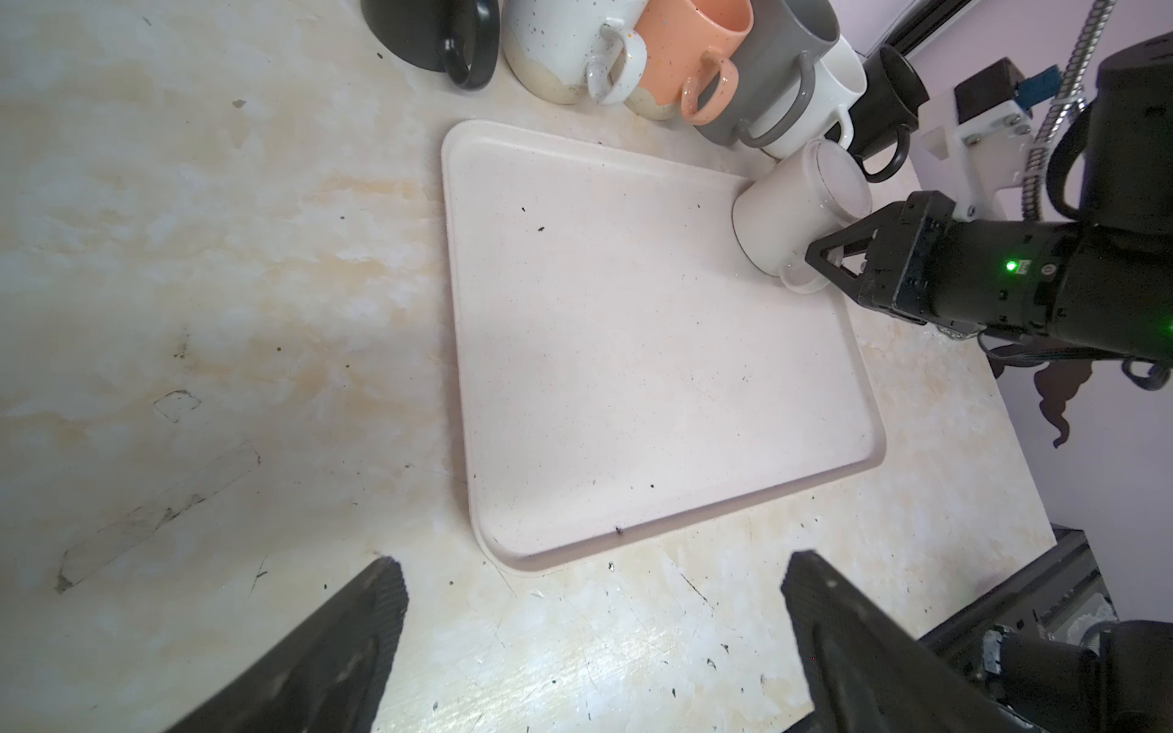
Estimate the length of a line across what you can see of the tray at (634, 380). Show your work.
True size ≈ 27.7 cm
Edges: (573, 140), (692, 522)
Apparent size = √((692 − 573)² + (522 − 140)²) = 400 px
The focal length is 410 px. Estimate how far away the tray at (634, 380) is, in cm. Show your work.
Depth = focal length × true size / apparent size = 410 × 27.7 / 400 = 28.4 cm
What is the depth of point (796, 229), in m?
0.343
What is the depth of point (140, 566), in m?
0.162
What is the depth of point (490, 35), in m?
0.239
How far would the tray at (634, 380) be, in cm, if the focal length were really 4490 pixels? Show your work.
Depth = focal length × true size / apparent size = 4490 × 27.7 / 400 = 310.9 cm
